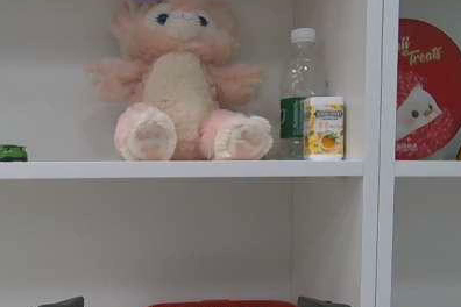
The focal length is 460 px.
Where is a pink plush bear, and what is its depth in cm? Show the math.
Location: (175, 78)
Edges: (91, 71), (260, 69)
Size in pixels = √((260 - 91)² + (71 - 69)²) = 169 px
Actual size ≈ 23.6 cm
Depth = focal length × actual size / size in pixels = 460 × 23.6 / 169 = 64.2 cm
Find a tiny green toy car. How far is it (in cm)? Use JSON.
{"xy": [7, 152], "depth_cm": 58.4}
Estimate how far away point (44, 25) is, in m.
0.723
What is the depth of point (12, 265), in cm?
74.7
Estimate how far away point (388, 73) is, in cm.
52.5
